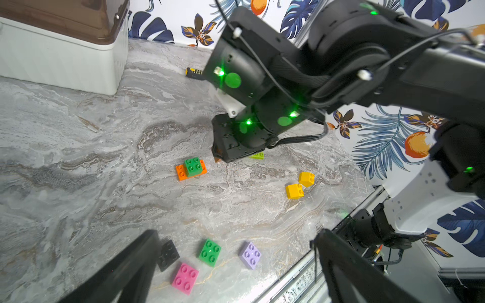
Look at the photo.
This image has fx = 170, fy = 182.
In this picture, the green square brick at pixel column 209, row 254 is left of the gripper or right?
left
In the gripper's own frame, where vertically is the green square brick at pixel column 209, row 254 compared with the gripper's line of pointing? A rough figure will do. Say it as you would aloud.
down: two hundred seventeen millimetres
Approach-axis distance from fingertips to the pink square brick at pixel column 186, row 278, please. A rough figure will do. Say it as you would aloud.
ninety-one millimetres
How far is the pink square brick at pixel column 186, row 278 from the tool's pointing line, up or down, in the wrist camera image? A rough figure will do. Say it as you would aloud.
down: two hundred twenty-one millimetres
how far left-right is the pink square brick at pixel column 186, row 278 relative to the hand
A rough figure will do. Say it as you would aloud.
left: eighty-six millimetres
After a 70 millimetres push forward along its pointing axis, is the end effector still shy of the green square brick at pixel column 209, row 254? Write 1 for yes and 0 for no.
1
